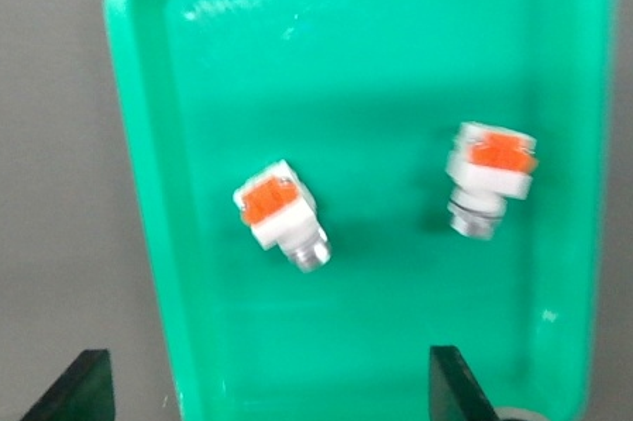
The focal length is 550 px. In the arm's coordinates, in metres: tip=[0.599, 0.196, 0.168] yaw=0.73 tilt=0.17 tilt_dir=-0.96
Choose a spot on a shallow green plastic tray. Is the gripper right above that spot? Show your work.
Shallow green plastic tray: pixel (333, 45)
Spot straight below the gripper: (294, 216)
Offset right in the image ≈ 0.024 m
Offset up in the image ≈ 0.094 m
Image right, in the arm's axes = (cos(yaw), sin(yaw)) = (cos(0.73), sin(0.73)) = (0.745, 0.667)
Image up, in the arm's axes = (-sin(yaw), cos(yaw)) = (-0.667, 0.745)
Move = offset right × image right + offset up × image up = 0.024 × (0.745, 0.667) + 0.094 × (-0.667, 0.745) = (-0.045, 0.086) m
Goal = tip + move = (0.599, 0.196) + (-0.045, 0.086) = (0.554, 0.282) m
Distance to move = √((-0.045)² + 0.086²) = 0.097 m
Lined up (within 0.02 m)? 0.097 ≥ 0.02, so no
